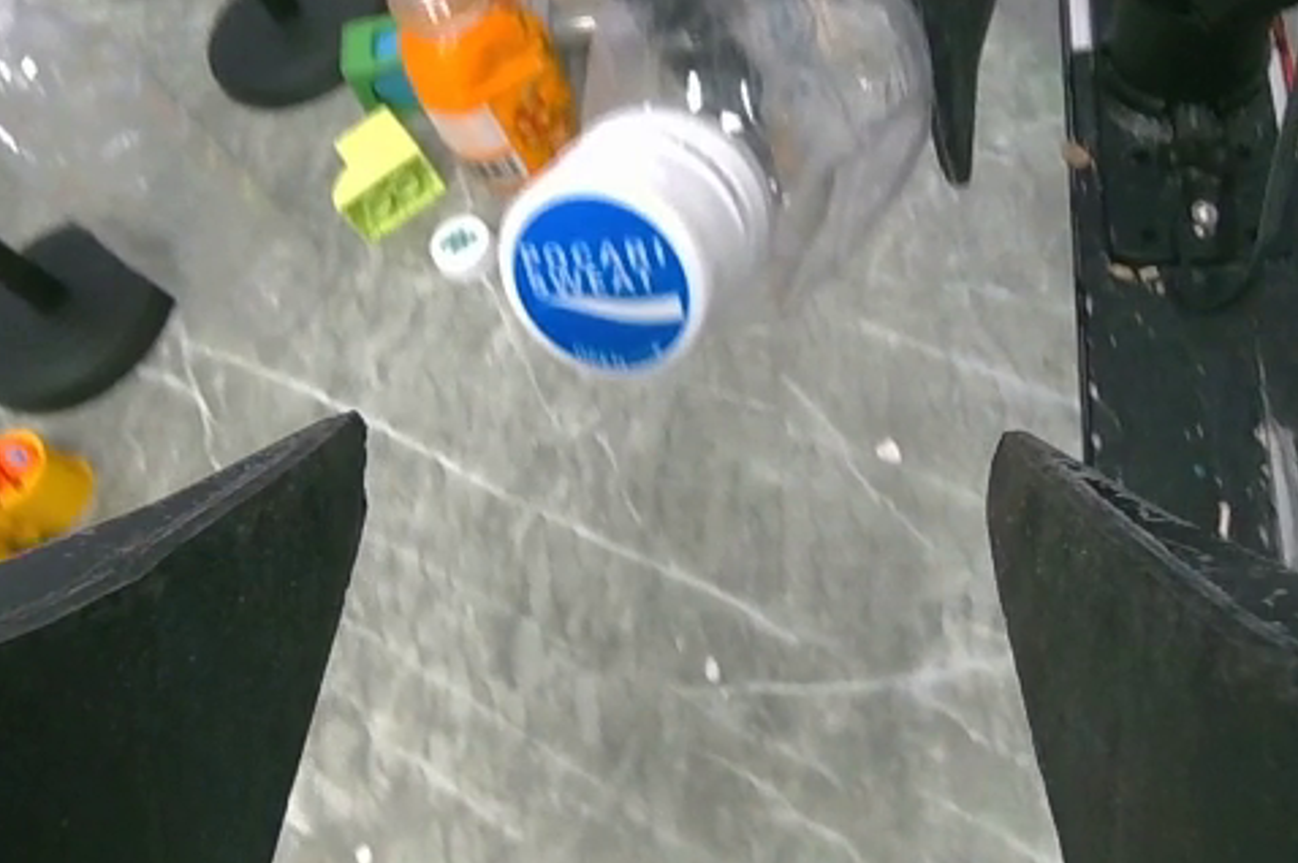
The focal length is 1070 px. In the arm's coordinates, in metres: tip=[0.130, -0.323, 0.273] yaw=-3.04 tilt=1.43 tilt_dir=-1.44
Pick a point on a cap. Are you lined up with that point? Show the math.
Cap: at (606, 275)
Where the gripper would land if lowered vertically: (860, 762)
Gap right in the picture ~ -0.003 m
Gap up in the picture ~ 0.012 m
Picture right, in the arm's axes = (cos(yaw), sin(yaw)) = (cos(-3.04), sin(-3.04)) = (-0.995, -0.101)
Picture up, in the arm's axes = (-sin(yaw), cos(yaw)) = (0.101, -0.995)
Move = gap right * picture right + gap up * picture up = -0.003 * (-0.995, -0.101) + 0.012 * (0.101, -0.995) = (0.004, -0.012) m
New position = tip + move = (0.130, -0.323) + (0.004, -0.012) = (0.134, -0.335) m
Length of the move = sqrt(0.004**2 + (-0.012)**2) = 0.013 m
Lined up (within 0.02 m)? 0.013 < 0.02, so yes
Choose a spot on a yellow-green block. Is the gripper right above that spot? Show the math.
Yellow-green block: at (384, 169)
Where the gripper would land if lowered vertically: (860, 762)
Gap right in the picture ~ -0.207 m
Gap up in the picture ~ 0.260 m
Picture right, in the arm's axes = (cos(yaw), sin(yaw)) = (cos(-3.04), sin(-3.04)) = (-0.995, -0.101)
Picture up, in the arm's axes = (-sin(yaw), cos(yaw)) = (0.101, -0.995)
Move = gap right * picture right + gap up * picture up = -0.207 * (-0.995, -0.101) + 0.260 * (0.101, -0.995) = (0.232, -0.238) m
New position = tip + move = (0.130, -0.323) + (0.232, -0.238) = (0.362, -0.561) m
Length of the move = sqrt(0.232**2 + (-0.238)**2) = 0.332 m
Lined up (within 0.02 m)? 0.332 >= 0.02, so no
